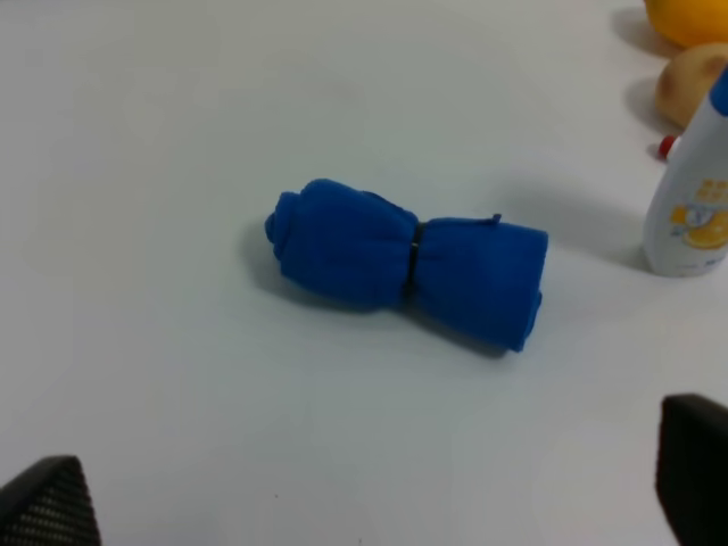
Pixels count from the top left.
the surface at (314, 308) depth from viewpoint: 0.358 metres
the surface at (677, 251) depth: 0.355 metres
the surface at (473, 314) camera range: 0.320 metres
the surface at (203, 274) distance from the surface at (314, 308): 0.066 metres
